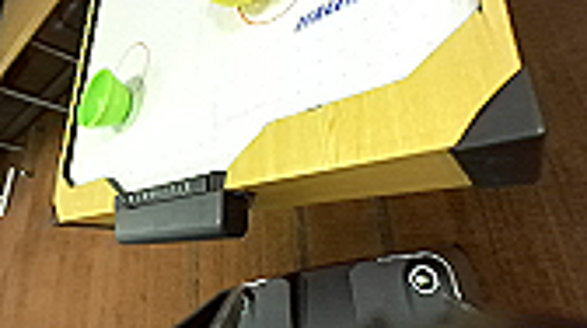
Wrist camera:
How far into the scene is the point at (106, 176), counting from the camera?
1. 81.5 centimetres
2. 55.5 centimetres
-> 2. 55.5 centimetres
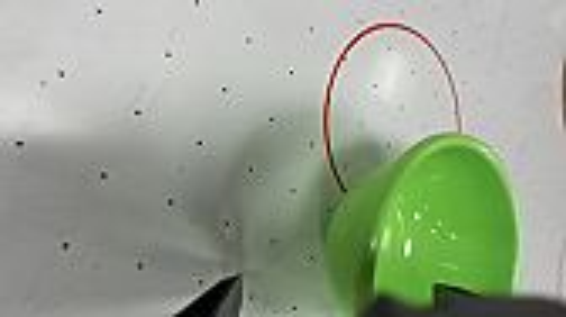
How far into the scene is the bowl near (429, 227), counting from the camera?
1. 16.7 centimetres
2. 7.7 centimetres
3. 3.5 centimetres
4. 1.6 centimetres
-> 1. 16.7 centimetres
